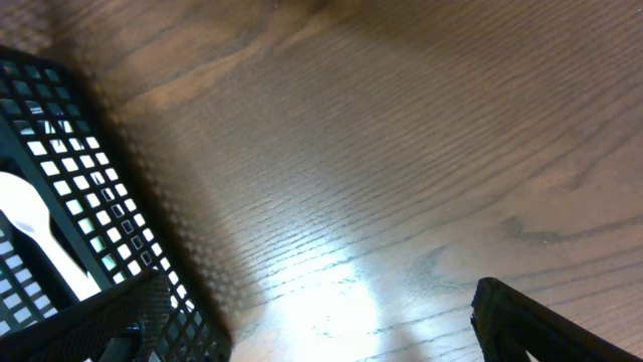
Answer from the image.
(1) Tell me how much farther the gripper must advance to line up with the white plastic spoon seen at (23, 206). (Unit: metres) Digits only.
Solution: 0.141
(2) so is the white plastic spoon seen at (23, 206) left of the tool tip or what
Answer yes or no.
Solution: yes
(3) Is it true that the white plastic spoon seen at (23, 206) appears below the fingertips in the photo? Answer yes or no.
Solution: no
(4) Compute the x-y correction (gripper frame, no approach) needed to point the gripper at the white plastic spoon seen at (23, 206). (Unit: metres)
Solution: 0.225 to the left, 0.049 down
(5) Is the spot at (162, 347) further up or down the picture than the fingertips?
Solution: down
